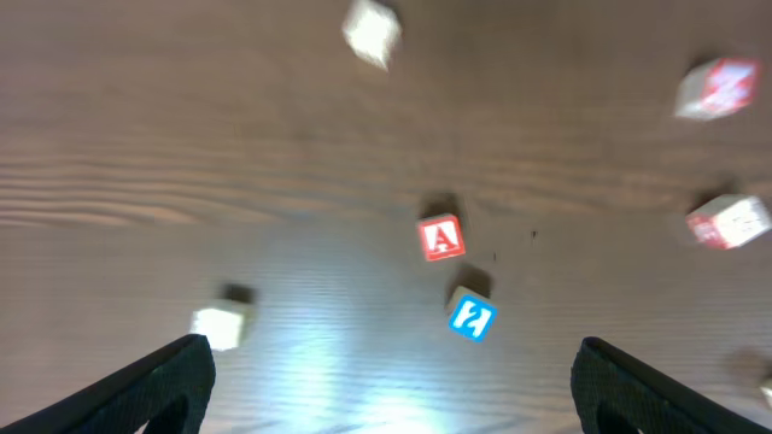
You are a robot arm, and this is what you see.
Counting only the direction the gripper points, the cube at (717,89) is ahead of the jaw tips by 23.0 cm.
Lining up the fingers on the cube at (717,89) means moving them 24.3 cm to the right and 3.1 cm up.
Laterally, the numbered block at (727,222) lies away from the gripper tips by 25.8 cm to the right.
The remaining forward travel before the fingers are even with the numbered block at (727,222) is 19.4 cm.
